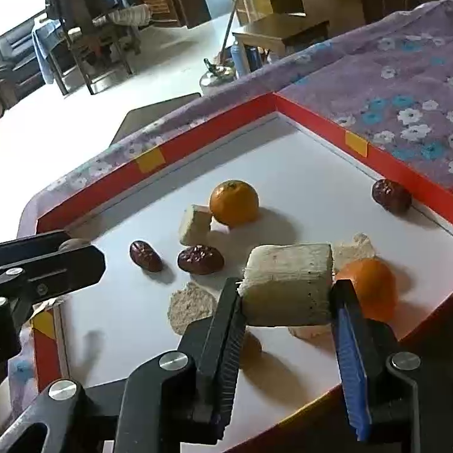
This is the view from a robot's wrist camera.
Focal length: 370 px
Left/right direction to push the small brown round fruit at (145,257) to the pale cut block at (286,284): right.
the depth move for the pale cut block at (286,284) to reach the small brown round fruit at (145,257), relative to the camera, is farther
